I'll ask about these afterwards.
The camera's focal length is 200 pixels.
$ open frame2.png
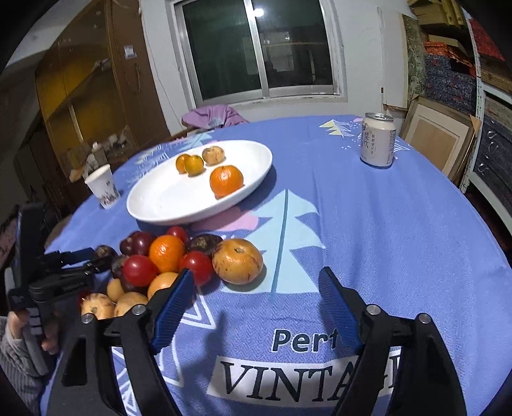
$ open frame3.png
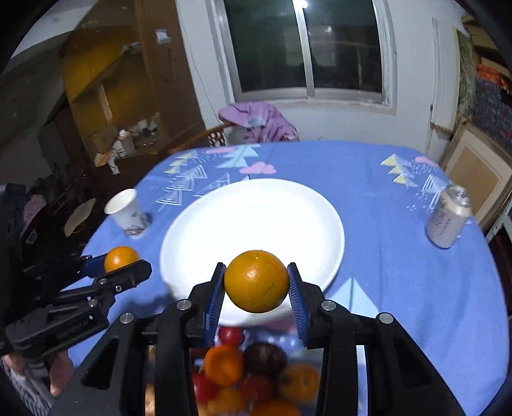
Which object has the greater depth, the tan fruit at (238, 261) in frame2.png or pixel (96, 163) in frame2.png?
I think pixel (96, 163) in frame2.png.
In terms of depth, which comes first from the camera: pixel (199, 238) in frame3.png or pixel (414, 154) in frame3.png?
I'd say pixel (199, 238) in frame3.png.
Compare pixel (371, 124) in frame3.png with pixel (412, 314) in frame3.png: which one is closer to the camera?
It looks like pixel (412, 314) in frame3.png is nearer.
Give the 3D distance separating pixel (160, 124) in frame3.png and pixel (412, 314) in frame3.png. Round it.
Roughly 138 centimeters in a straight line.
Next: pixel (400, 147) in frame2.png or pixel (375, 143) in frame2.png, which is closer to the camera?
Pixel (375, 143) in frame2.png is nearer the lens.
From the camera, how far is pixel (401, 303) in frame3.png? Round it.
Estimated at 18 centimeters.
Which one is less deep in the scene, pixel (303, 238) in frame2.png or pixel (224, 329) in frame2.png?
Pixel (224, 329) in frame2.png is the nearer one.
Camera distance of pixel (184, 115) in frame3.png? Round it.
That's 115 centimeters.
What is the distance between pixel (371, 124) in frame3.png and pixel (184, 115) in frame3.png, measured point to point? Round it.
Close to 126 centimeters.
